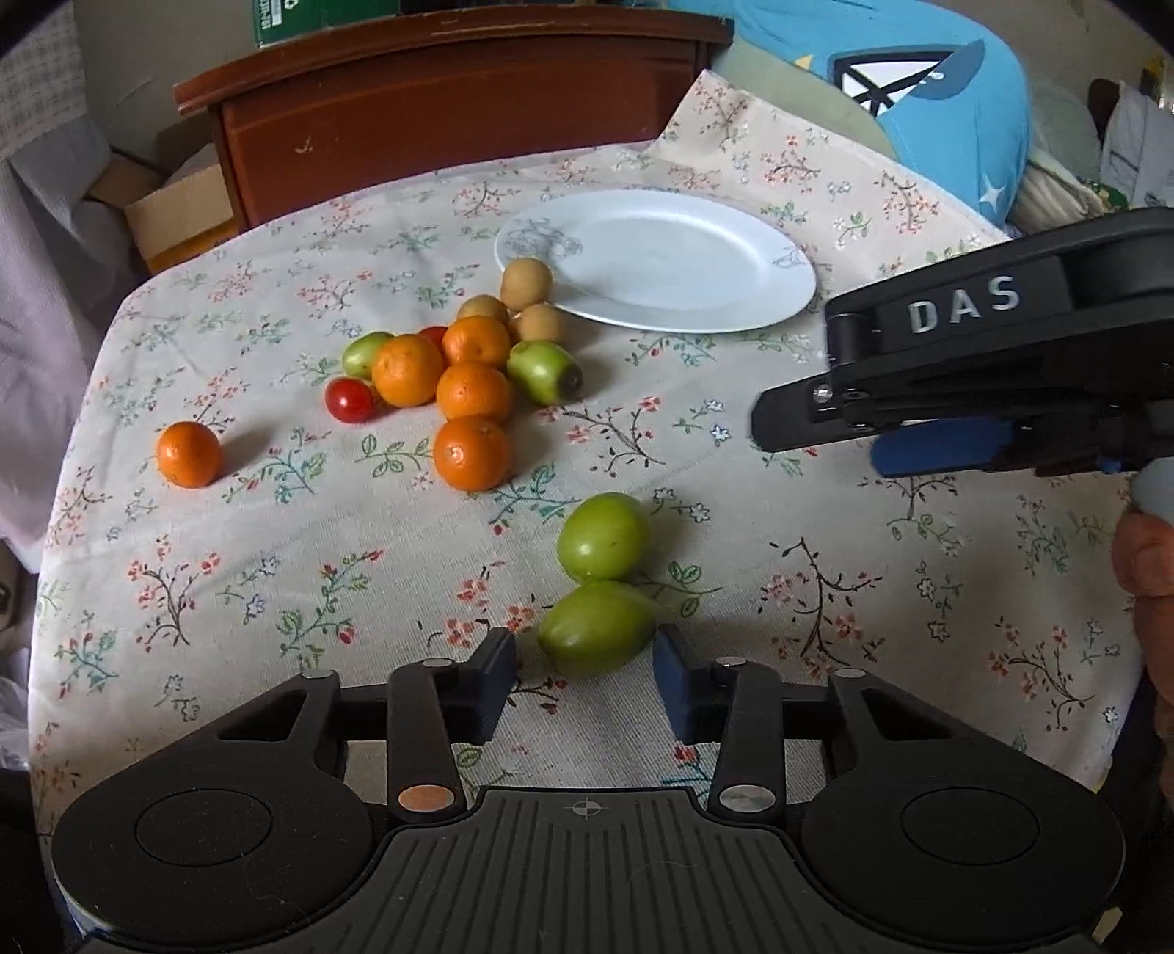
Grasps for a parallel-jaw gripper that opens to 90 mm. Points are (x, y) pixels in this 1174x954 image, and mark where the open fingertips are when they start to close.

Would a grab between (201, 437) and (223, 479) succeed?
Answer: Yes

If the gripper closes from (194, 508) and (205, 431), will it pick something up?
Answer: Yes

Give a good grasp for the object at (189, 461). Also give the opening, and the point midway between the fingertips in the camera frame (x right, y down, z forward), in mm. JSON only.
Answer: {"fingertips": [[150, 481], [241, 462]], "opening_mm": 57, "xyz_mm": [-185, -16, 207]}

